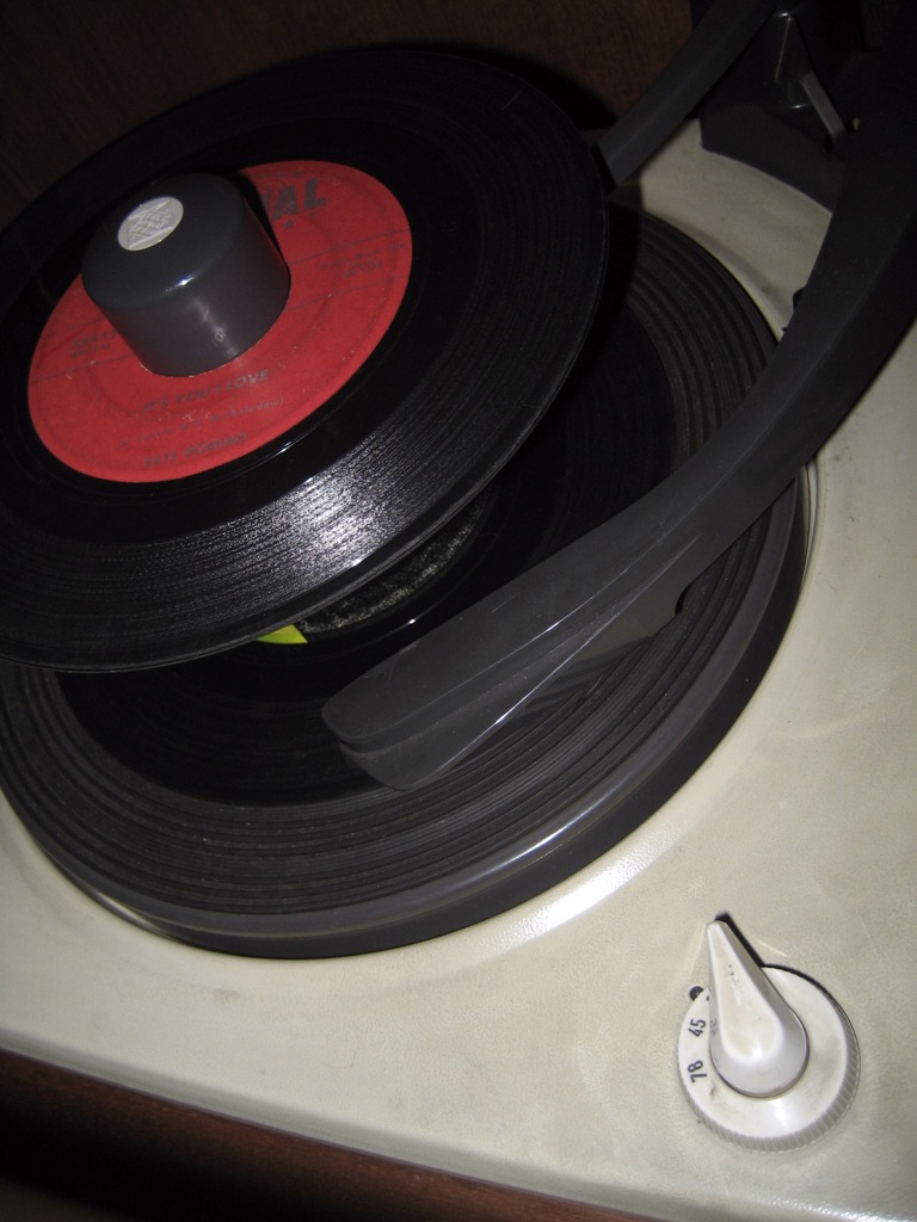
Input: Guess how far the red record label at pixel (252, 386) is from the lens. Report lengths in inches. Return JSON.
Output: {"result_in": 13.1}
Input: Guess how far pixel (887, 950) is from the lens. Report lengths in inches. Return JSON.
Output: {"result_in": 11.2}
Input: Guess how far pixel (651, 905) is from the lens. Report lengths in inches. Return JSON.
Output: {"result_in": 12.0}
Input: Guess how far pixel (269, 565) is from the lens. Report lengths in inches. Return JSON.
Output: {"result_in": 12.2}
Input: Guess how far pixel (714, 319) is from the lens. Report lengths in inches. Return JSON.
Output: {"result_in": 14.1}
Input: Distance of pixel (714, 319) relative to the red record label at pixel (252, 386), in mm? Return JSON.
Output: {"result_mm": 103}
